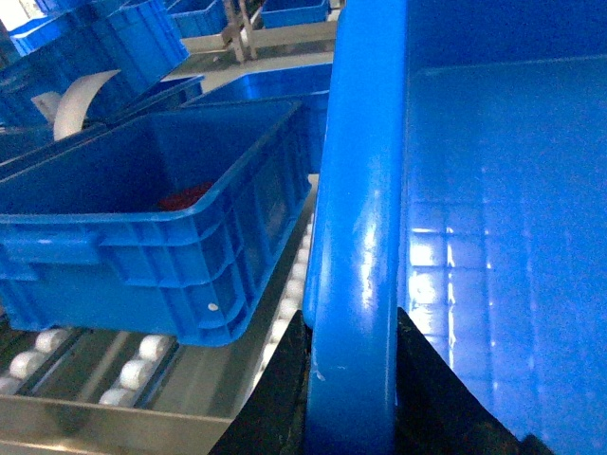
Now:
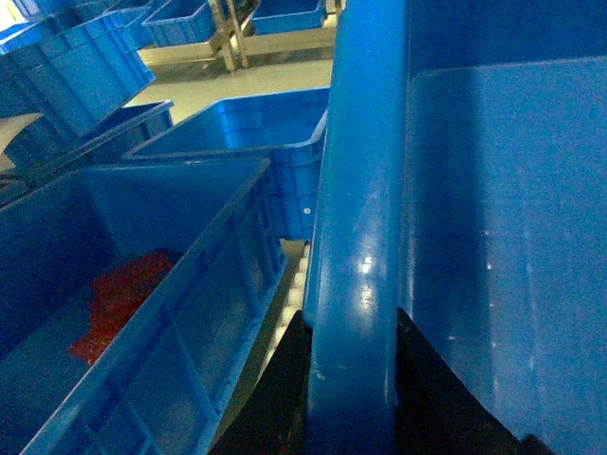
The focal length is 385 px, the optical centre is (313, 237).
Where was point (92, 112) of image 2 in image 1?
[145, 77]
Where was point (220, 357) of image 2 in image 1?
[272, 226]
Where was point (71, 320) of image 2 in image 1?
hidden
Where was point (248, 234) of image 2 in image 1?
[287, 150]
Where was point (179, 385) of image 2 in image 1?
[254, 223]
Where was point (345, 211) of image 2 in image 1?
moved
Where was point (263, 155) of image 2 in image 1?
[294, 100]
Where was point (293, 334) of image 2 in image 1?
on the gripper
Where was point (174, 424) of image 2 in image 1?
[251, 246]
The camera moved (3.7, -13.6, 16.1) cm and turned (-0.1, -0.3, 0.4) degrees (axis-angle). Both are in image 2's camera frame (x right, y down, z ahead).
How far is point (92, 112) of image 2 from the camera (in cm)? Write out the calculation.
In image 1: (145, 77)
Lens distortion: small
Corrected for the turn = (145, 77) rotated by (0.1, 0.3, -0.4) degrees = (146, 78)
Shift in x = 146 − 92 = 54 px
Pixels from centre = 146 − 313 = -167 px
Depth = (focal length × move right − pixels from centre × move ahead) / shift = (385 × 3.7 − (-167) × 16.1) / 54 = (1424.5 − (-2688.7)) / 54 = 4113.2 / 54 = 76.2 cm
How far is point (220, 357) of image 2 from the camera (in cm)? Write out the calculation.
In image 1: (272, 226)
Lens distortion: small
Corrected for the turn = (272, 226) rotated by (0.1, 0.3, -0.4) degrees = (274, 226)
Shift in y = 226 − 357 = -131 px
Pixels from centre = 226 − 237 = -11 px
Depth = (focal length × move down − pixels from centre × move ahead) / shift = (385 × (-13.6) − (-11) × 16.1) / (-131) = (-5236 − (-177.1)) / (-131) = -5058.9 / (-131) = 38.6 cm
